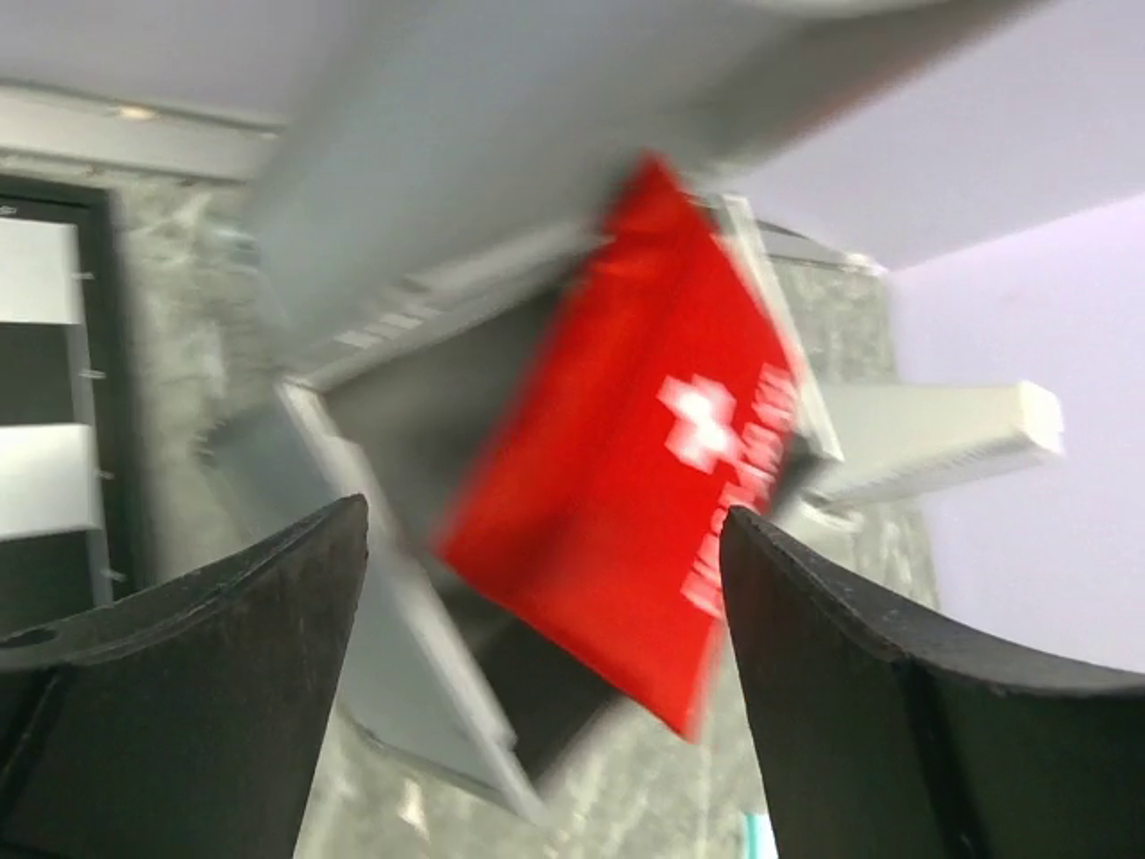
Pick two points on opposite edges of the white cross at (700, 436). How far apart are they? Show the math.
Real span ~ 3.5 cm
Edge pixels: (694, 377), (705, 471)
Apparent span = sqrt((705 - 694)**2 + (471 - 377)**2) = 95 px
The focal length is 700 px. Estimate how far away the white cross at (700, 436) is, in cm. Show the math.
Depth = focal length * real span / apparent span = 700 * 3.5 / 95 = 25.8 cm
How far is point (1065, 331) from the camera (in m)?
0.648
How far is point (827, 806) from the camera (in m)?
0.086
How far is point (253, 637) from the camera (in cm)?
9.6
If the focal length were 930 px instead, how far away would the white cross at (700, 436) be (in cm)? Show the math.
Depth = focal length * real span / apparent span = 930 * 3.5 / 95 = 34.3 cm
